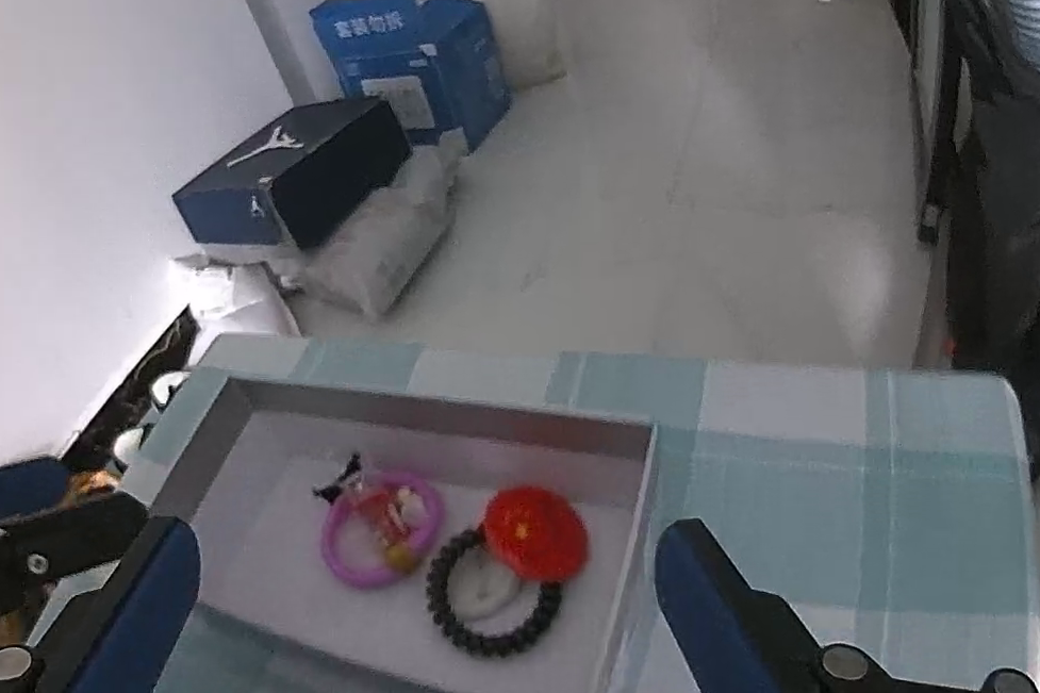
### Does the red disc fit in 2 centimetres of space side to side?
No.

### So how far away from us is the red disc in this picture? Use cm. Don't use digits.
Twenty-three centimetres.

